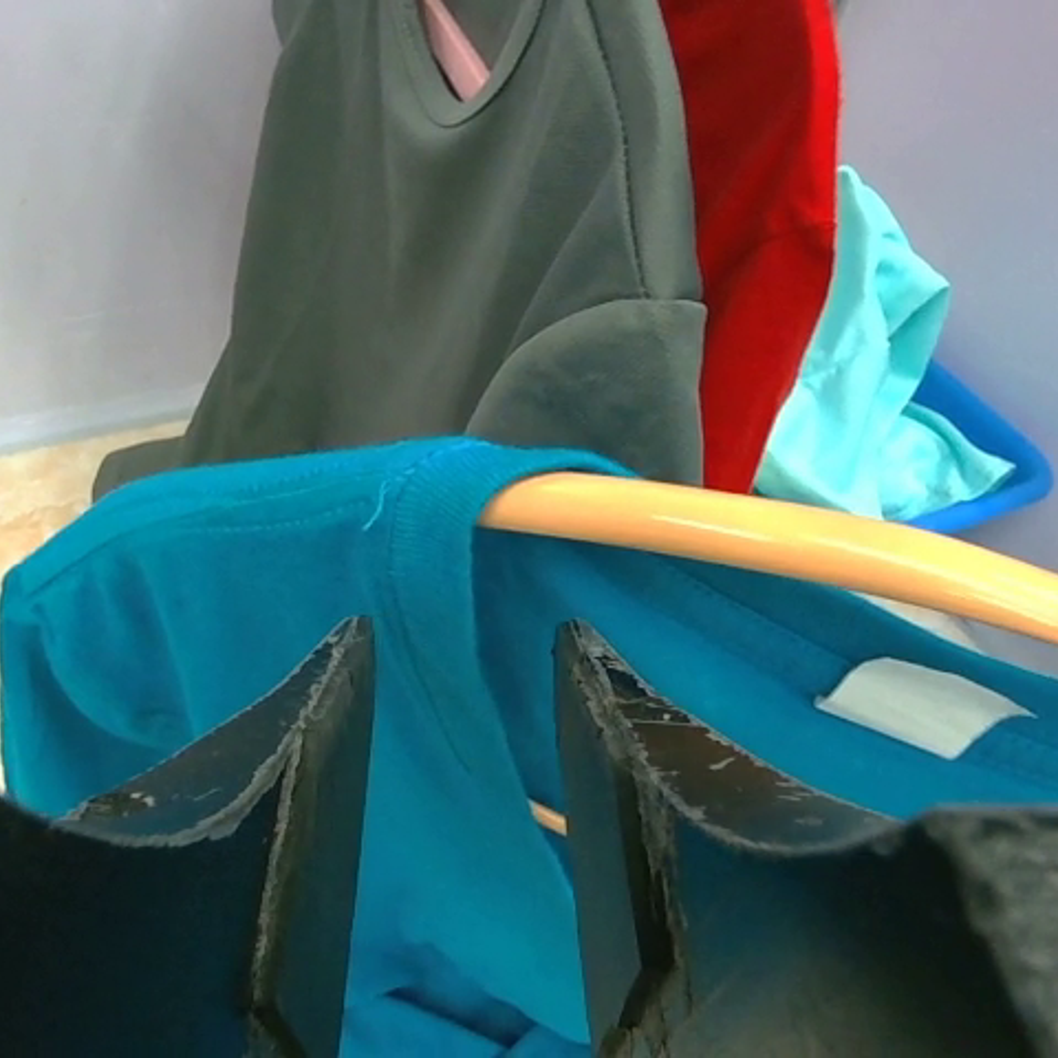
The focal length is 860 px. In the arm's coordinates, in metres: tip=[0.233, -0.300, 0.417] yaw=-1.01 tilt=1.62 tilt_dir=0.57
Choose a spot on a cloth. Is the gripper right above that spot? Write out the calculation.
Cloth: pixel (181, 596)
Where the gripper would land: (466, 641)
Error right in the picture: about -0.056 m
Error up in the picture: about 0.022 m
Picture right, in the arm's axes = (cos(yaw), sin(yaw)) = (cos(-1.01), sin(-1.01)) = (0.532, -0.847)
Picture up, in the arm's axes = (-sin(yaw), cos(yaw)) = (0.847, 0.532)
Move = error right * picture right + error up * picture up = -0.056 * (0.532, -0.847) + 0.022 * (0.847, 0.532) = (-0.011, 0.059) m
Target = tip + move = (0.233, -0.300) + (-0.011, 0.059) = (0.222, -0.241) m
Length of the move = sqrt((-0.011)^2 + 0.059^2) = 0.060 m
Lined up (within 0.02 m)? 0.060 >= 0.02, so no
